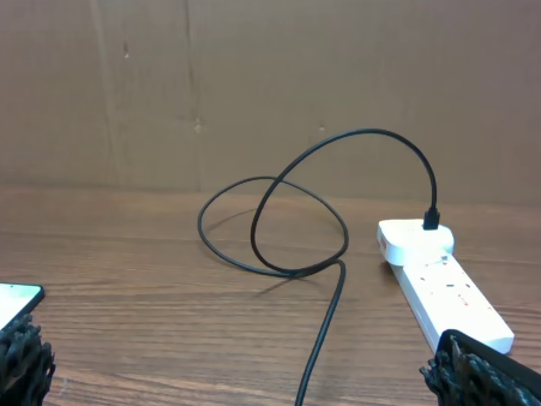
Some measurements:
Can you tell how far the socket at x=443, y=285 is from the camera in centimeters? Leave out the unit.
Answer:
38.2
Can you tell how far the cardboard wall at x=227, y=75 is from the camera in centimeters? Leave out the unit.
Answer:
57.1
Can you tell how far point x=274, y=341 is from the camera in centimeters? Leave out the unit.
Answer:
34.6
